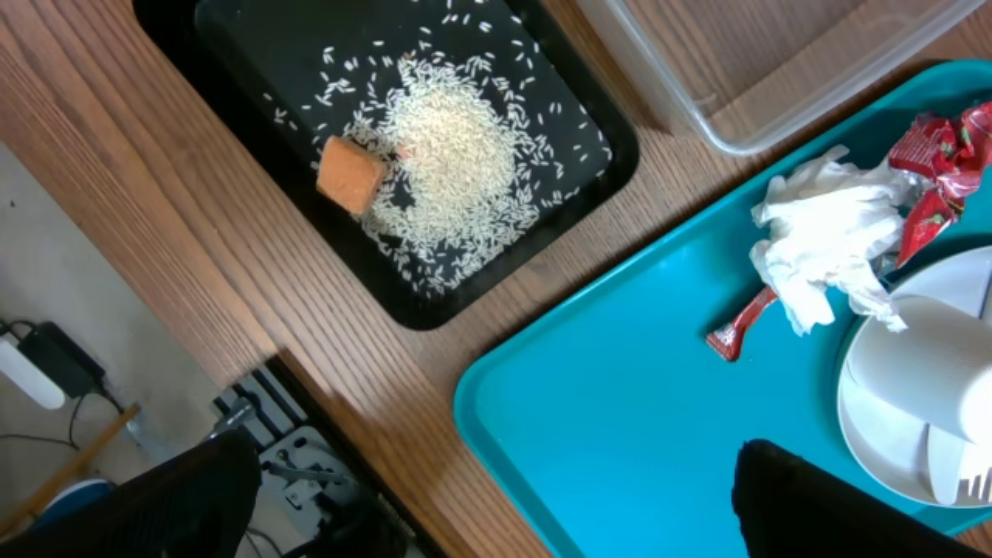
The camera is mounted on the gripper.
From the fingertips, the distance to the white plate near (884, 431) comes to 386 mm.
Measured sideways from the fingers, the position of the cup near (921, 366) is 247 mm right.
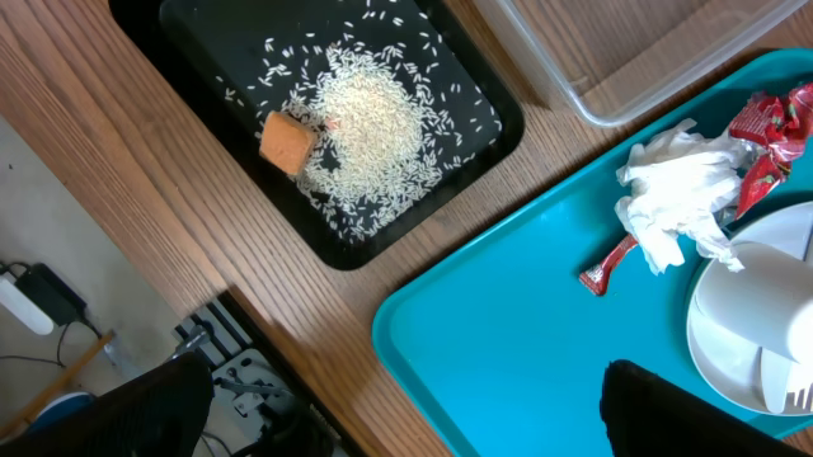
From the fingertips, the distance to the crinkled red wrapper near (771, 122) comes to 307 mm.
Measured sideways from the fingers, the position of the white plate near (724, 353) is 275 mm right.
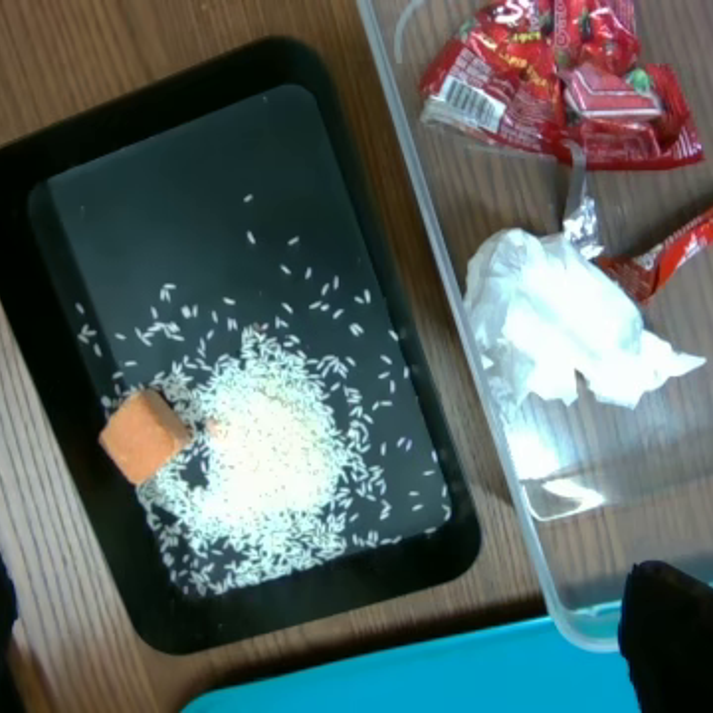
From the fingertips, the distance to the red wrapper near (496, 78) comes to 277 mm.
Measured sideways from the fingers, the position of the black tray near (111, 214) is 109 mm left.
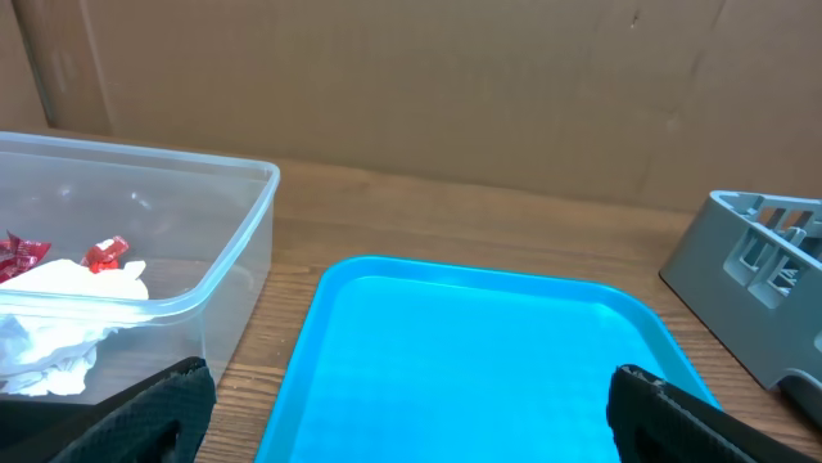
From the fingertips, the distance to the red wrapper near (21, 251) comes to 369 mm.
